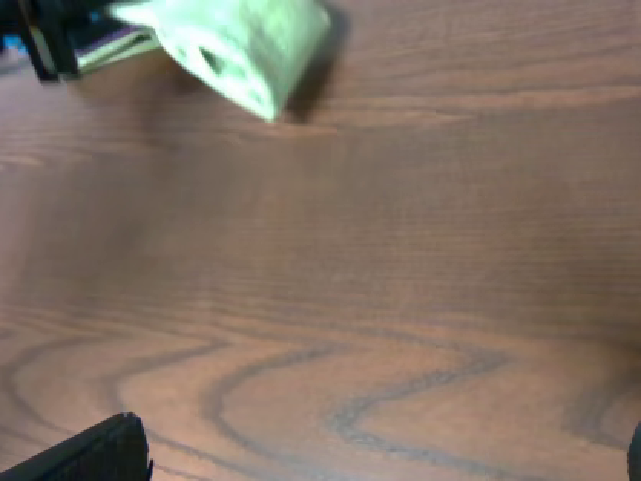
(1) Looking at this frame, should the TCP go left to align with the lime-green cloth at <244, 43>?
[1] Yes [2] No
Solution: [1] Yes
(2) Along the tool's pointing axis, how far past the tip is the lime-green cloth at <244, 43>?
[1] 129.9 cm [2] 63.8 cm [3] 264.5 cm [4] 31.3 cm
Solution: [4] 31.3 cm
